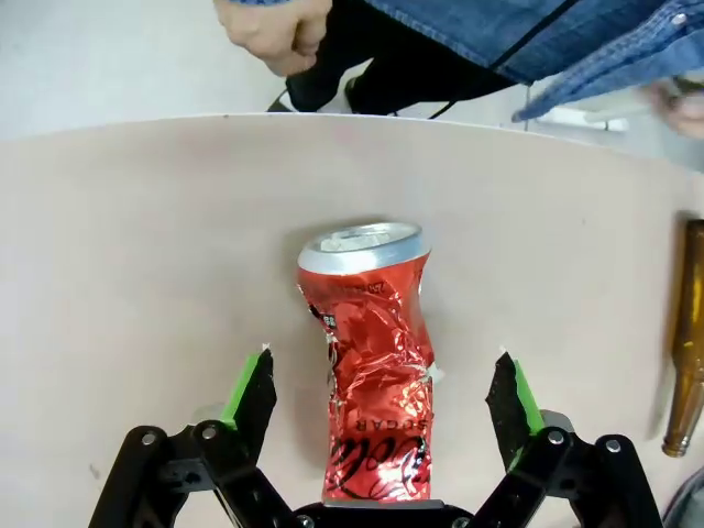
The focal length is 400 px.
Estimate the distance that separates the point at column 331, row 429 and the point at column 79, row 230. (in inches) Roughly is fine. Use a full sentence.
A string stretched from the point at column 331, row 429 to the point at column 79, row 230 would measure 5 inches.

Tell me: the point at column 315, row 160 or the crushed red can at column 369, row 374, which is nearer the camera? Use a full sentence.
Comparing the point at column 315, row 160 and the crushed red can at column 369, row 374, the smaller distance from the camera belongs to the crushed red can at column 369, row 374.

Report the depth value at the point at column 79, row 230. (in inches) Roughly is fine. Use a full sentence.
The point at column 79, row 230 sits 6 inches from the camera.

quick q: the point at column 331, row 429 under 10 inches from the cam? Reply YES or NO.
YES

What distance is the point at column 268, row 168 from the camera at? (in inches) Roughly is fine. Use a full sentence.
From the viewpoint of this photo, the point at column 268, row 168 is 6 inches away.

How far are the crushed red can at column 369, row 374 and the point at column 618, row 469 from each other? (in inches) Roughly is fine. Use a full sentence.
The vector from the crushed red can at column 369, row 374 to the point at column 618, row 469 has a length of 4 inches.

